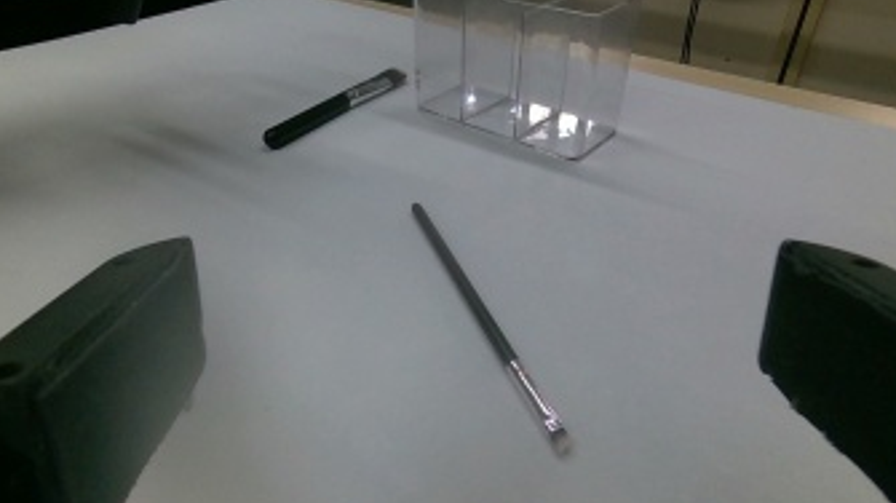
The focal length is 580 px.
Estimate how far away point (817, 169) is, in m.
0.328
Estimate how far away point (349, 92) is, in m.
0.408
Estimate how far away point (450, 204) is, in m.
0.303
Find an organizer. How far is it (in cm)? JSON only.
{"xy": [528, 12], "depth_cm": 31.3}
